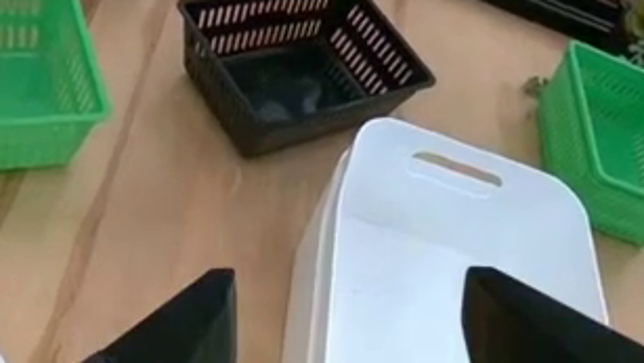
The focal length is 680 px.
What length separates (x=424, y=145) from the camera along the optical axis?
1.187 ft

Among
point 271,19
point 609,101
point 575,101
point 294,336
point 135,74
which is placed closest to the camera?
point 294,336

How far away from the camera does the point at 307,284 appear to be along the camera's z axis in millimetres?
367

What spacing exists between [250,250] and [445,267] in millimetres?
121

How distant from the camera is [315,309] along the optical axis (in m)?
0.317

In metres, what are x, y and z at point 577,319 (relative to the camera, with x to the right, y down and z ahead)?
(0.032, 0.017, 0.087)

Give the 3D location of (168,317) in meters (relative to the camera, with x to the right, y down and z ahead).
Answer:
(-0.019, 0.017, 0.084)

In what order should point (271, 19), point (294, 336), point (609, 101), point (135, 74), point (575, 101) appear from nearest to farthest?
point (294, 336)
point (135, 74)
point (271, 19)
point (575, 101)
point (609, 101)

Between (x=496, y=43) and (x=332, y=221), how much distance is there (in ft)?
1.183

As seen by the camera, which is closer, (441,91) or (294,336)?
(294,336)

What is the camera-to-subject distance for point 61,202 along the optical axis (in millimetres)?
365

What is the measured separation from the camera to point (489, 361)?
3.79 inches

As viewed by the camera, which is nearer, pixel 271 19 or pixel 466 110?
pixel 271 19

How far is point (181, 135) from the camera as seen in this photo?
0.426 metres

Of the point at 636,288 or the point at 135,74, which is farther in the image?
the point at 636,288

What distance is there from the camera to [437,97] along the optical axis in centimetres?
55.0

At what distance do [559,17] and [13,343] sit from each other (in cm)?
57.1

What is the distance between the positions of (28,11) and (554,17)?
493mm

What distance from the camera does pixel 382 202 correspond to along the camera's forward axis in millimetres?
408

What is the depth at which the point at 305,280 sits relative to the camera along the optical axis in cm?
37.0

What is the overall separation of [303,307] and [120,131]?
6.16 inches

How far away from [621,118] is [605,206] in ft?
0.431

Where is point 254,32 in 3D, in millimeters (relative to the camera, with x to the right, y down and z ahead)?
(-47, -104, 476)
